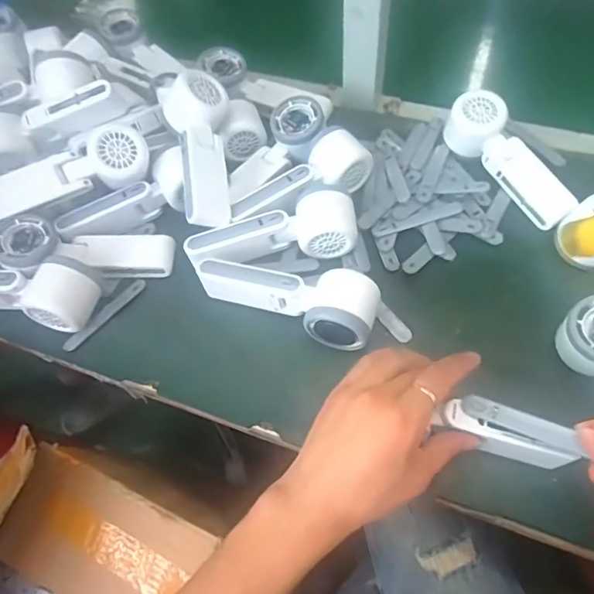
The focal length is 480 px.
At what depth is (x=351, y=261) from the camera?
47.3 cm

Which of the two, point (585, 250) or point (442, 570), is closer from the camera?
point (585, 250)

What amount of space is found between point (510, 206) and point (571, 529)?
0.302 metres

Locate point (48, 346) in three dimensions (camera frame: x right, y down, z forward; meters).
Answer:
(-0.232, 0.047, 0.443)

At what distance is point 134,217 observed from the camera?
0.501 m

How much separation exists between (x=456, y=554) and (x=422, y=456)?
0.171m

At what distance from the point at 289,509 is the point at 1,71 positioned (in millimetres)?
631

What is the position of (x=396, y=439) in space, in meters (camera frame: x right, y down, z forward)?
(0.063, 0.090, 0.301)

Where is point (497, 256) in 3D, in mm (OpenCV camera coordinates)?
(197, -40, 467)

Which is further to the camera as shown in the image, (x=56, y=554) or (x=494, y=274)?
(x=56, y=554)

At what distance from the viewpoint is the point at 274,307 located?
1.439 feet

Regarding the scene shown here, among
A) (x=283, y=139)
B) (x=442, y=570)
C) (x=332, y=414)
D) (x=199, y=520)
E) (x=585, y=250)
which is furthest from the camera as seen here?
(x=199, y=520)

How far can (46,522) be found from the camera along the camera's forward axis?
591 mm

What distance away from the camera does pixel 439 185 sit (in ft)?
1.642

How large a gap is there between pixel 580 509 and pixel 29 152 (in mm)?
620

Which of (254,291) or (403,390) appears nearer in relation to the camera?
(403,390)

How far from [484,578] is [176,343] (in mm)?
353

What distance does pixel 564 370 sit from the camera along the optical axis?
401 mm

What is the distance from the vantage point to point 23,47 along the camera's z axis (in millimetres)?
615

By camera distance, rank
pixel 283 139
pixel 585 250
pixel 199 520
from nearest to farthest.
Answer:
pixel 585 250 < pixel 283 139 < pixel 199 520

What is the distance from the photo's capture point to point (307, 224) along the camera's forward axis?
0.457 metres

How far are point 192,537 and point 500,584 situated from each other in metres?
0.327

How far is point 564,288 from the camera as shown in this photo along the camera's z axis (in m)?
0.432
